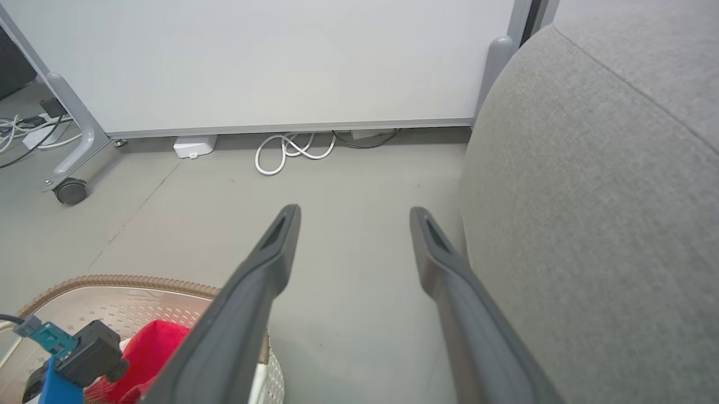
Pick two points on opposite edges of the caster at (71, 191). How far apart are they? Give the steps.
Real size: about 6.8 cm
Endpoints: (59, 200), (85, 182)
Apparent size = sqrt((85 - 59)^2 + (200 - 182)^2) = 32 px
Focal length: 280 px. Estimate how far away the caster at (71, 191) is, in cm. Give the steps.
Distance from the camera = focal length * real size / apparent size = 280 * 6.8 / 32 = 59.5 cm
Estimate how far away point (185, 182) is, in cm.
64.8
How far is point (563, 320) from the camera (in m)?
0.138
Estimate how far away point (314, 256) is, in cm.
47.9
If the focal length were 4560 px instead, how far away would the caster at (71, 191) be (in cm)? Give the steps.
Distance from the camera = focal length * real size / apparent size = 4560 * 6.8 / 32 = 969.0 cm
